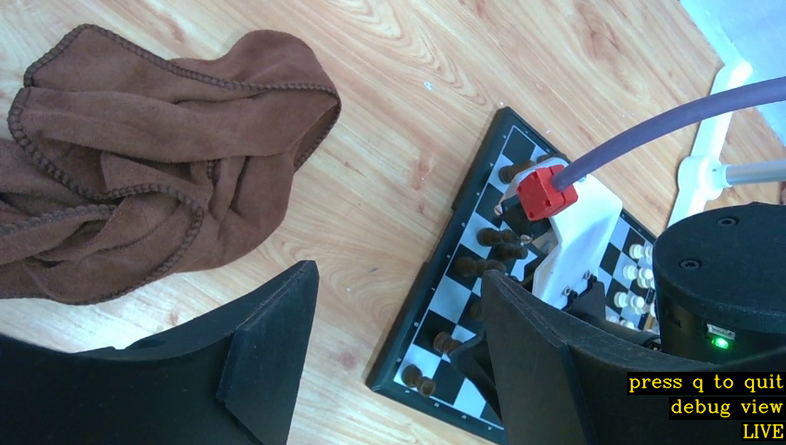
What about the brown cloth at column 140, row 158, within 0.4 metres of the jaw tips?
yes
